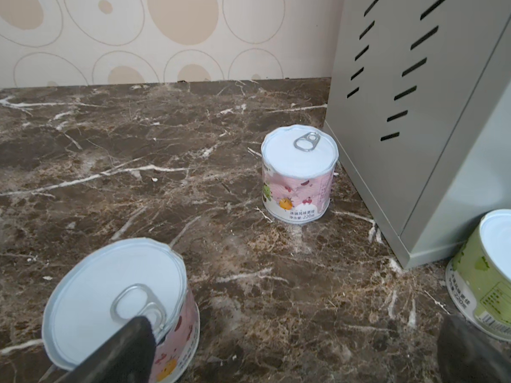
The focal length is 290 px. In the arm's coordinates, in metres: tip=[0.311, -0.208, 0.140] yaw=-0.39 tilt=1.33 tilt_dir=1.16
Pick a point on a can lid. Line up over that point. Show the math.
Can lid: at (128, 280)
Where the gripper would land: below the image
Offset right in the image ≈ -0.093 m
Offset up in the image ≈ 0.055 m
Image right, in the arm's axes = (cos(yaw), sin(yaw)) = (cos(-0.39), sin(-0.39)) = (0.925, -0.380)
Image up, in the arm's axes = (-sin(yaw), cos(yaw)) = (0.380, 0.925)
Move = offset right × image right + offset up × image up = -0.093 × (0.925, -0.380) + 0.055 × (0.380, 0.925) = (-0.065, 0.086) m
Goal = tip + move = (0.311, -0.208) + (-0.065, 0.086) = (0.246, -0.122) m
Distance to move = √((-0.065)² + 0.086²) = 0.108 m
Lined up to begin with (within 0.02 m)? 0.108 ≥ 0.02, so no
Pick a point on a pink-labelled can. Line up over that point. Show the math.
Pink-labelled can: at (298, 149)
Where the gripper would land: below the image
Offset right in the image ≈ 0.014 m
Offset up in the image ≈ 0.184 m
Image right, in the arm's axes = (cos(yaw), sin(yaw)) = (cos(-0.39), sin(-0.39)) = (0.925, -0.380)
Image up, in the arm's axes = (-sin(yaw), cos(yaw)) = (0.380, 0.925)
Move = offset right × image right + offset up × image up = 0.014 × (0.925, -0.380) + 0.184 × (0.380, 0.925) = (0.083, 0.165) m
Goal = tip + move = (0.311, -0.208) + (0.083, 0.165) = (0.394, -0.043) m
Distance to move = √(0.083² + 0.165²) = 0.185 m
Lined up to begin with (within 0.02 m)? 0.185 ≥ 0.02, so no
